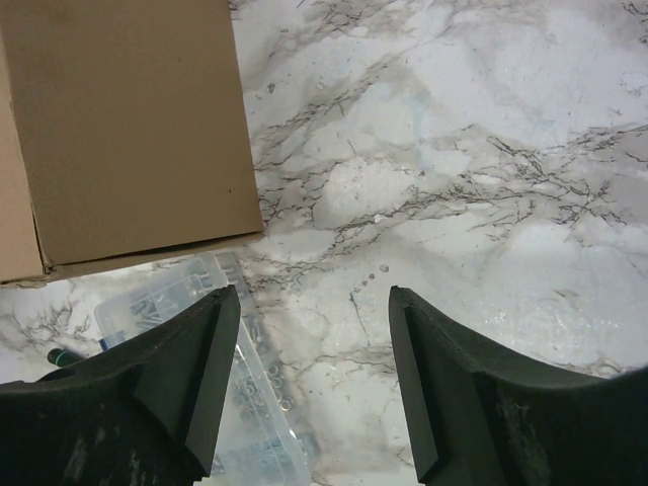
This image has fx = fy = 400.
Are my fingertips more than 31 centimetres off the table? no
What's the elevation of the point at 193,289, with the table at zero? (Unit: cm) 1.7 centimetres
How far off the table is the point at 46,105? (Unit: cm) 16.8 centimetres
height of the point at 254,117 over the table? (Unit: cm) 0.0 centimetres
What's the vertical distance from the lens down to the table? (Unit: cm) 29.4 centimetres
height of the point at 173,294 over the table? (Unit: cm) 1.5 centimetres
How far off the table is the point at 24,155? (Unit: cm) 18.1 centimetres
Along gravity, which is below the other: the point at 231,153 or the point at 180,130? the point at 231,153
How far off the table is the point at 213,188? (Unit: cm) 5.8 centimetres
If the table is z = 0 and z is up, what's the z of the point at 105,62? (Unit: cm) 13.3 centimetres
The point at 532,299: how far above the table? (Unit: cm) 0.0 centimetres
